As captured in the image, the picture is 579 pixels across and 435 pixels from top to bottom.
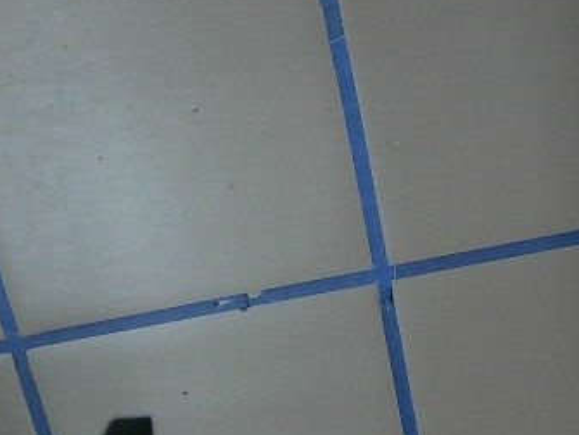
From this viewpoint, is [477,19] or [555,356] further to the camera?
[555,356]

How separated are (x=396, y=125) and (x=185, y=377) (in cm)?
22.2

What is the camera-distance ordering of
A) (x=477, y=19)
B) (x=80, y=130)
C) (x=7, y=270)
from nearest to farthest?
(x=477, y=19) < (x=80, y=130) < (x=7, y=270)

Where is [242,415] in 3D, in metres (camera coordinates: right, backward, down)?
(-0.031, -0.566, 0.134)

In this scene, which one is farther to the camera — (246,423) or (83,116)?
(246,423)

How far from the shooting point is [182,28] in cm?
48.0

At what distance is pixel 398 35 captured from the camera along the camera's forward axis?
476mm

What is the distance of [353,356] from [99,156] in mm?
212

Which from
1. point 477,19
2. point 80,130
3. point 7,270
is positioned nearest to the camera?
point 477,19

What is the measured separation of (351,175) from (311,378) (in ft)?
0.477

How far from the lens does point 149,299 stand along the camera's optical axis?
1.769 feet

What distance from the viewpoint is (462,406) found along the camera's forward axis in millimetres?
557

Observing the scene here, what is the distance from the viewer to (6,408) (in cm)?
56.9

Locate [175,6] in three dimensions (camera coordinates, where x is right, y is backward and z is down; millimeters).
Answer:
(-68, -475, -126)

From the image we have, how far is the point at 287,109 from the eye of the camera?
493 mm

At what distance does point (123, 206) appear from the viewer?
51.8cm

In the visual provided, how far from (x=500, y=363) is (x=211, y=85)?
267 mm

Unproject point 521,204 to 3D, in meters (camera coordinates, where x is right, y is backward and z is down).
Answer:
(0.148, -0.508, -0.008)

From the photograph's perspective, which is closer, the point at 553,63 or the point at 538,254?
the point at 553,63

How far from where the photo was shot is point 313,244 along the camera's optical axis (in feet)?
1.714

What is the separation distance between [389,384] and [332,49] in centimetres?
23.0

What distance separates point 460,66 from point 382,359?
0.667 feet

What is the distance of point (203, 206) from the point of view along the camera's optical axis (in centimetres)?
51.6
